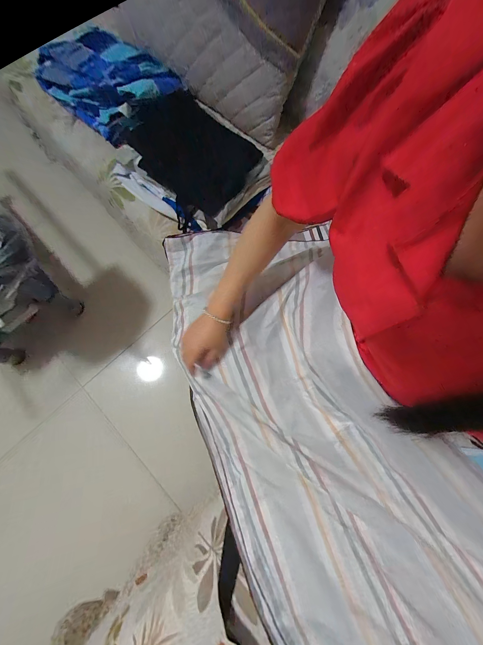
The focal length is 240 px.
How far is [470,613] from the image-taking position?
0.360 m

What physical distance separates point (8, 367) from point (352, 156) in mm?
1322

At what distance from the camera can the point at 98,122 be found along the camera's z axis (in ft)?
2.260

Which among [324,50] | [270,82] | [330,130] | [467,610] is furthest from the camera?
[270,82]

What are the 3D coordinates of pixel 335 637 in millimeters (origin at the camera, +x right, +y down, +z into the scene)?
(152, 509, 383)

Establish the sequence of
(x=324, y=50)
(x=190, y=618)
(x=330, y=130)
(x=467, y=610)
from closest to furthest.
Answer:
(x=330, y=130) → (x=467, y=610) → (x=190, y=618) → (x=324, y=50)

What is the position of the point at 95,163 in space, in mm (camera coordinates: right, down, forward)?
(-475, -515, 771)

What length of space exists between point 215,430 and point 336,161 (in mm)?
553

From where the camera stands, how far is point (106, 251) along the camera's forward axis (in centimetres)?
107.1

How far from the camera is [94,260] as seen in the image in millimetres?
1110

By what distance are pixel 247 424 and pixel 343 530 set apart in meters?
0.253

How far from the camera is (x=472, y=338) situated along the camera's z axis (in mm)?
169

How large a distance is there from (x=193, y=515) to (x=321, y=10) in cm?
130.7

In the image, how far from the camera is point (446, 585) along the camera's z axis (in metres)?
0.382

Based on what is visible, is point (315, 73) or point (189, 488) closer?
point (315, 73)

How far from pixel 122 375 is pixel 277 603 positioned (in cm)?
89.4

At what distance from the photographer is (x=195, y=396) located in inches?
23.28

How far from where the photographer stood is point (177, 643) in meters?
0.426

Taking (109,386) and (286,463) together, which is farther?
(109,386)

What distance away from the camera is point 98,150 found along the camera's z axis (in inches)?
28.88

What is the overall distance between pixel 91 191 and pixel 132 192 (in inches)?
13.42

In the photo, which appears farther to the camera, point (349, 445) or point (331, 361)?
point (349, 445)

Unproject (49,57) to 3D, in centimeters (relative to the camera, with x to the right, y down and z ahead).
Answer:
(-52.5, -72.2, 64.7)
